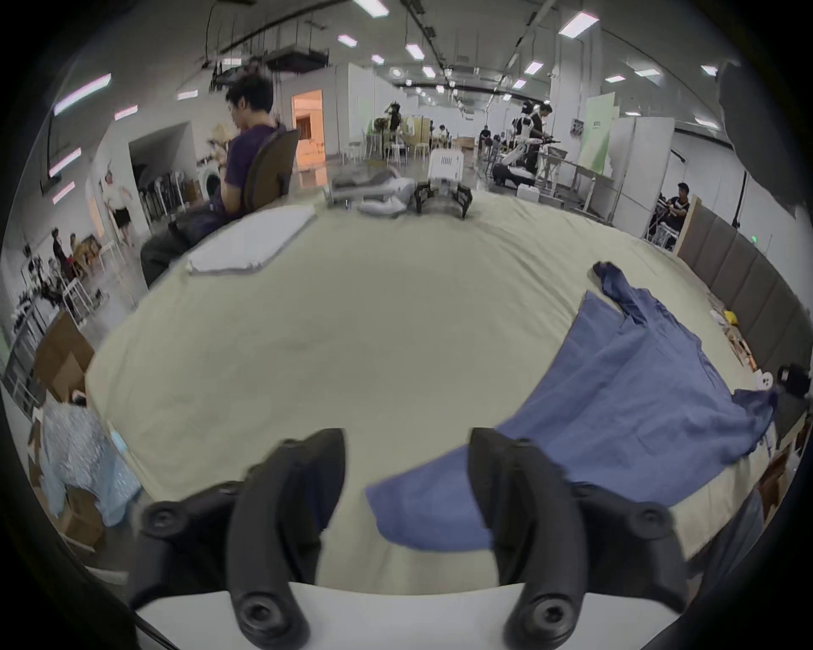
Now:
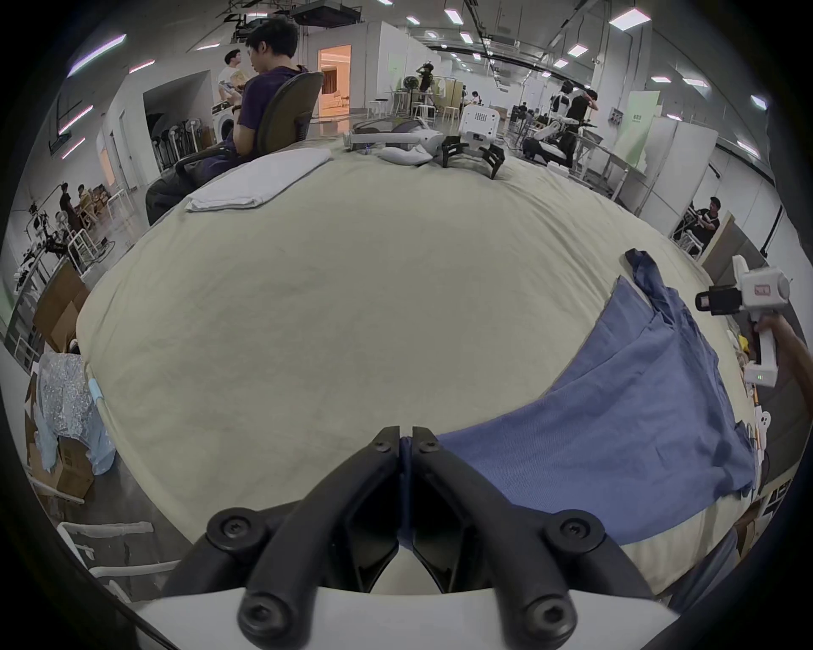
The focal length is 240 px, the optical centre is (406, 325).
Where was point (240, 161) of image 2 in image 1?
[229, 219]
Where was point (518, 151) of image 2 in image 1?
[488, 179]
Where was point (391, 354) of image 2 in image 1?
[387, 393]
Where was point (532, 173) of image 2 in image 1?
[501, 205]
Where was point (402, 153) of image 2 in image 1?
[380, 206]
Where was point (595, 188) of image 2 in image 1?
[567, 203]
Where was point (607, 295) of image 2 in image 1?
[575, 312]
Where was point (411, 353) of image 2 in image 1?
[403, 390]
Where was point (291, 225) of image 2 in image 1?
[289, 287]
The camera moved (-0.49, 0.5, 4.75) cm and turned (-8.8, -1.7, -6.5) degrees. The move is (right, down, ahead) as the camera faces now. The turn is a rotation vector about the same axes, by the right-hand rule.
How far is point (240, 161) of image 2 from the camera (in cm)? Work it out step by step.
In image 1: (229, 219)
Lens distortion: too large to triangulate
Depth by eye ≈ 59.5 cm
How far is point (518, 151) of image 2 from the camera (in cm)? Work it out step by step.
In image 1: (488, 179)
Lens distortion: too large to triangulate
Depth by eye ≈ 299.2 cm
